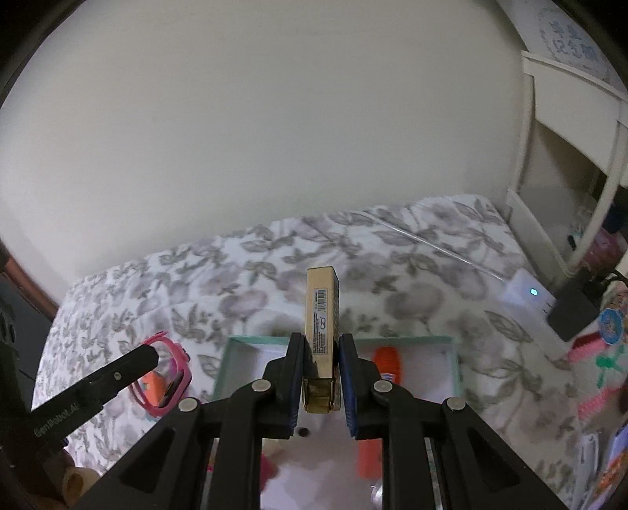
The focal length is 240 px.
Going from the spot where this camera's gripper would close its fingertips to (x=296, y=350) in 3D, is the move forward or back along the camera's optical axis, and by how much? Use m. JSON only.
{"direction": "back", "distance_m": 0.025}

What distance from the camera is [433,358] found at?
0.21m

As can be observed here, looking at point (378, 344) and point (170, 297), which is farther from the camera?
point (170, 297)

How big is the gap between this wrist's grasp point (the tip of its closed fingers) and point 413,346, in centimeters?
12.8

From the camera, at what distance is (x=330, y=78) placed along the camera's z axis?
244 mm

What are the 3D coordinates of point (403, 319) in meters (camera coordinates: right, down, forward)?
(0.093, 0.046, 0.249)

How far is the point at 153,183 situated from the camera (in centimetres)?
35.6

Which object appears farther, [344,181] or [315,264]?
[344,181]

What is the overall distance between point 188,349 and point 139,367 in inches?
6.97

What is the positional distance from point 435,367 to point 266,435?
7.70 inches

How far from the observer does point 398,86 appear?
0.800 ft

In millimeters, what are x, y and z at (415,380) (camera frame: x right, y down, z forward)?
(93, 100, 204)

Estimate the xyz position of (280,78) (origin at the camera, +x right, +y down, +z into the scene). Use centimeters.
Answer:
(-5.1, -27.0, 24.4)

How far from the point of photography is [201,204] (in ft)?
1.29

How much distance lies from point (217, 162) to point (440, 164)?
36.3 centimetres

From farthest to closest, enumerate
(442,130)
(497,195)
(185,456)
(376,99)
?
(497,195)
(442,130)
(376,99)
(185,456)

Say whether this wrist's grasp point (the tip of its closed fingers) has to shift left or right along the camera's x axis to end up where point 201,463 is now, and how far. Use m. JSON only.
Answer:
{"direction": "left", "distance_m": 0.038}

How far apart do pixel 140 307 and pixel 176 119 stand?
337 millimetres

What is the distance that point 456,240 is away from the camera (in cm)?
29.5

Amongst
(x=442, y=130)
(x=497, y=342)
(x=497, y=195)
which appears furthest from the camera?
(x=497, y=195)

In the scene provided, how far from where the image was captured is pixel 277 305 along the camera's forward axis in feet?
0.97

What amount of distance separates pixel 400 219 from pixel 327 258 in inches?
5.02

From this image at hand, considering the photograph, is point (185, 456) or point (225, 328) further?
point (225, 328)

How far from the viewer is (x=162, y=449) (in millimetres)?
48

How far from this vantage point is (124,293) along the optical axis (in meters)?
0.40

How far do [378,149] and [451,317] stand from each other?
0.26 meters

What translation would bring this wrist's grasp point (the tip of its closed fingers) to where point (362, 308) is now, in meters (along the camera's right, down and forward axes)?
(0.049, 0.000, 0.140)
